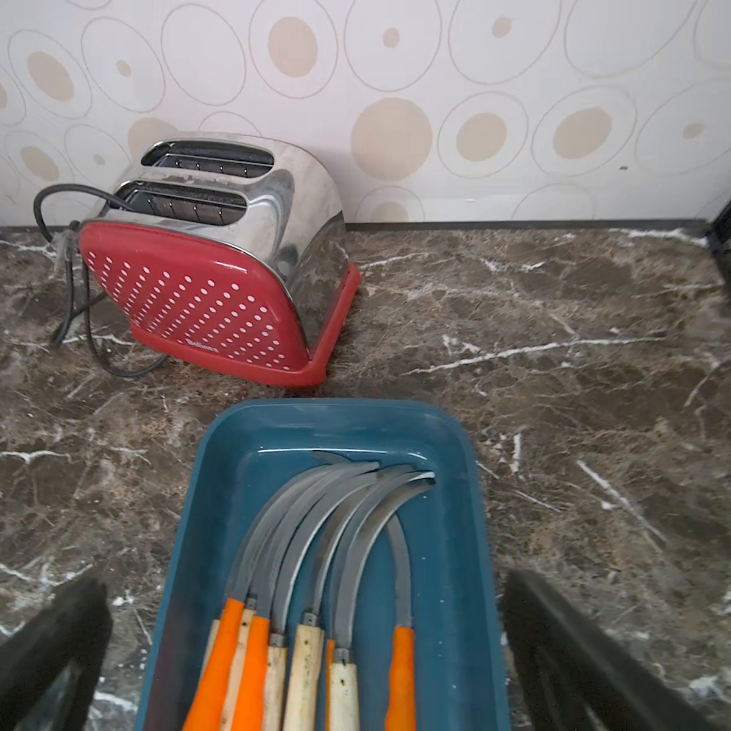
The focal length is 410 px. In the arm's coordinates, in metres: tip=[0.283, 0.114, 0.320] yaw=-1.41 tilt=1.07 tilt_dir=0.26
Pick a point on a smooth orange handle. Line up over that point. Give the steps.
Smooth orange handle: at (402, 699)
Going straight down, the gripper lands at: (369, 645)
Offset right in the image ≈ 0.023 m
Offset up in the image ≈ -0.032 m
Image right, in the arm's axes = (cos(yaw), sin(yaw)) = (cos(-1.41), sin(-1.41)) = (0.160, -0.987)
Image up, in the arm's axes = (-sin(yaw), cos(yaw)) = (0.987, 0.160)
Move = offset right × image right + offset up × image up = 0.023 × (0.160, -0.987) + (-0.032) × (0.987, 0.160) = (-0.028, -0.028) m
Target = tip + move = (0.283, 0.114) + (-0.028, -0.028) = (0.255, 0.086) m
Length of the move = √((-0.028)² + (-0.028)²) = 0.040 m
Lined up before the move (within 0.02 m)? 0.040 ≥ 0.02, so no
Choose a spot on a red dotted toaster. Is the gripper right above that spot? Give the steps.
Red dotted toaster: at (224, 267)
Going straight down, the gripper lands at: (369, 645)
Offset right in the image ≈ -0.097 m
Offset up in the image ≈ 0.248 m
Image right, in the arm's axes = (cos(yaw), sin(yaw)) = (cos(-1.41), sin(-1.41)) = (0.160, -0.987)
Image up, in the arm's axes = (-sin(yaw), cos(yaw)) = (0.987, 0.160)
Move = offset right × image right + offset up × image up = -0.097 × (0.160, -0.987) + 0.248 × (0.987, 0.160) = (0.229, 0.135) m
Target = tip + move = (0.283, 0.114) + (0.229, 0.135) = (0.512, 0.249) m
Length of the move = √(0.229² + 0.135²) = 0.266 m
Lined up (within 0.02 m)? 0.266 ≥ 0.02, so no
